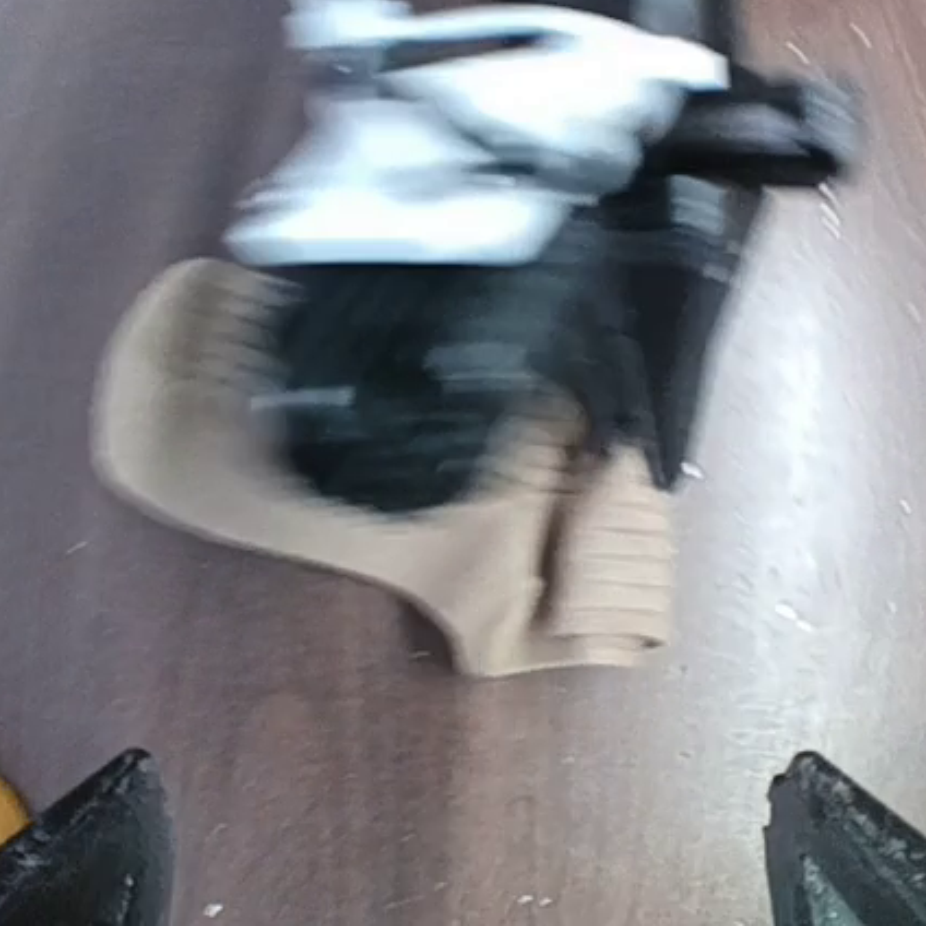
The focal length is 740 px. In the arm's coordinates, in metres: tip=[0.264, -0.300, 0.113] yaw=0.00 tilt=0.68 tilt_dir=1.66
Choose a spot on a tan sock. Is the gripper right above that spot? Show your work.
Tan sock: pixel (547, 571)
Spot straight below the gripper: (496, 709)
Offset right in the picture: about 0.014 m
Offset up in the picture: about 0.039 m
Picture right, in the arm's axes = (cos(yaw), sin(yaw)) = (cos(0.00), sin(0.00)) = (1.000, 0.000)
Picture up, in the arm's axes = (-sin(yaw), cos(yaw)) = (0.000, 1.000)
Move = offset right * picture right + offset up * picture up = 0.014 * (1.000, 0.000) + 0.039 * (0.000, 1.000) = (0.014, 0.039) m
New position = tip + move = (0.264, -0.300) + (0.014, 0.039) = (0.278, -0.261) m
Length of the move = sqrt(0.014^2 + 0.039^2) = 0.041 m
Lined up (within 0.02 m)? 0.041 >= 0.02, so no
